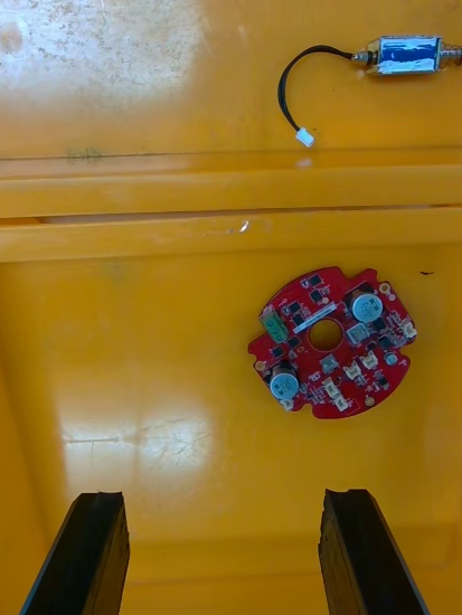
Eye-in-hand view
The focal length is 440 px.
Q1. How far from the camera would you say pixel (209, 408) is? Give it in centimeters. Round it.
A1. Roughly 28 cm.

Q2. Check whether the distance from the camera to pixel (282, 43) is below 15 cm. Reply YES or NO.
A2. NO.

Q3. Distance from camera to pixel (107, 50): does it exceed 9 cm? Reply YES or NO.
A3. YES.

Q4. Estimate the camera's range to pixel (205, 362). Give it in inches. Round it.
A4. Roughly 11 in.

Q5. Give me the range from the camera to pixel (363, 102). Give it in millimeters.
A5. Roughly 218 mm.

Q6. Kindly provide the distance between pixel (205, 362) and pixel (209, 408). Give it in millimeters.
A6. Roughly 33 mm.

